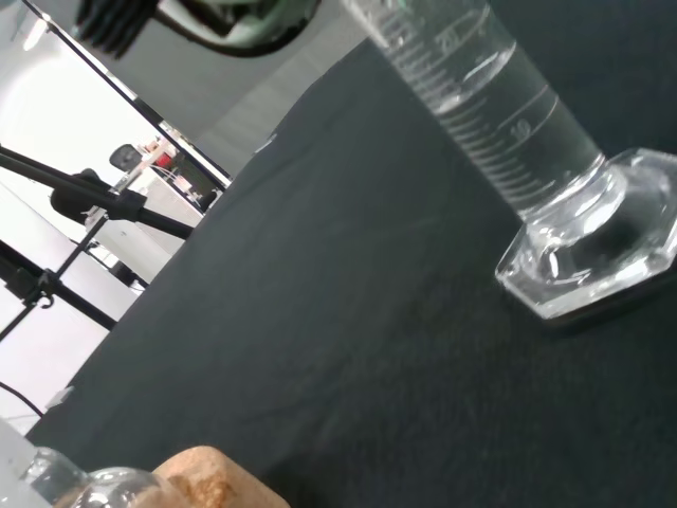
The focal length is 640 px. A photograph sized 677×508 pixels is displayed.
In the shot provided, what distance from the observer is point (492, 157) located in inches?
6.50

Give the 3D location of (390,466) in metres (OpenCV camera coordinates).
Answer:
(0.014, 0.059, 0.180)

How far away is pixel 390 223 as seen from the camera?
1.032ft

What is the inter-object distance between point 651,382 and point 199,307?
376 mm

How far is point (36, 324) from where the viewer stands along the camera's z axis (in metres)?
2.15

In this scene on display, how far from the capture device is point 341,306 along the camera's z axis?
0.29 m

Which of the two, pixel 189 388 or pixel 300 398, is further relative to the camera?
pixel 189 388

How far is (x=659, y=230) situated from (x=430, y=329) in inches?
3.15

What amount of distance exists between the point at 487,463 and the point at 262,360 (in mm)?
168

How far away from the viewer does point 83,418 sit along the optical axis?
19.10 inches

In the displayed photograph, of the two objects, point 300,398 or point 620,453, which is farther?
point 300,398

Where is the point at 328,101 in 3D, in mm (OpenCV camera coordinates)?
(-15, -174, 731)

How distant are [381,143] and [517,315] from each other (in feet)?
0.87

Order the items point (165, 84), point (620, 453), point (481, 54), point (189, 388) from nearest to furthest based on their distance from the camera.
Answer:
point (620, 453)
point (481, 54)
point (189, 388)
point (165, 84)

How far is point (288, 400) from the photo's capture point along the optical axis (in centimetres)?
25.6

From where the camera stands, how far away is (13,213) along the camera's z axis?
7.990ft

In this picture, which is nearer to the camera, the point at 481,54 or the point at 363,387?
the point at 481,54

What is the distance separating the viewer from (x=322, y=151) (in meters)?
0.56

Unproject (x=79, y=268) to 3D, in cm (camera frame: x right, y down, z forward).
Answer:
(-103.3, 5.2, 257.0)

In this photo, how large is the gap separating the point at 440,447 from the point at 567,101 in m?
0.17

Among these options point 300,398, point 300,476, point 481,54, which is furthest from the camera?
point 300,398

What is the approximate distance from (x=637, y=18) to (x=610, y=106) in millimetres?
68

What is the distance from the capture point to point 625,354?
148 mm
